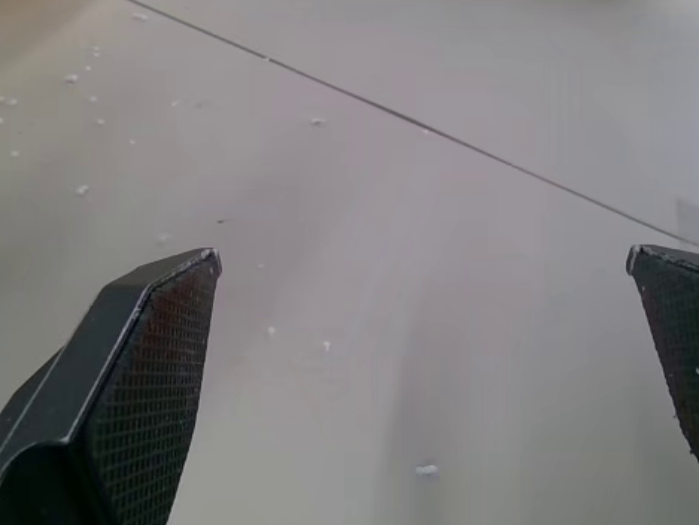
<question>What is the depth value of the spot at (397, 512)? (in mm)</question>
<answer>~183 millimetres</answer>
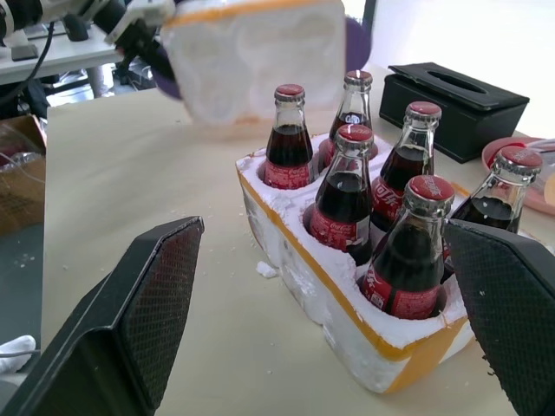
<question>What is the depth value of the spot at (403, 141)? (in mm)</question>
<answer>~297 millimetres</answer>
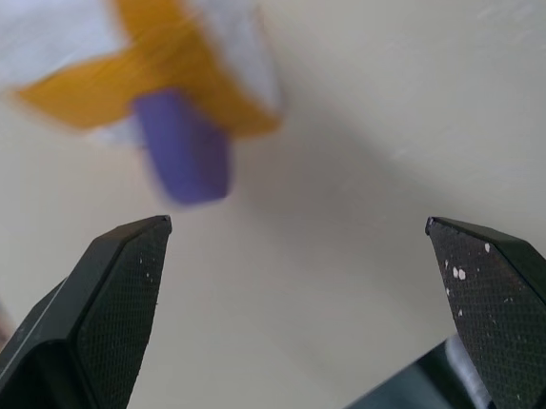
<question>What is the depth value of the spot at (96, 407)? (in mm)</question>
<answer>~62 millimetres</answer>
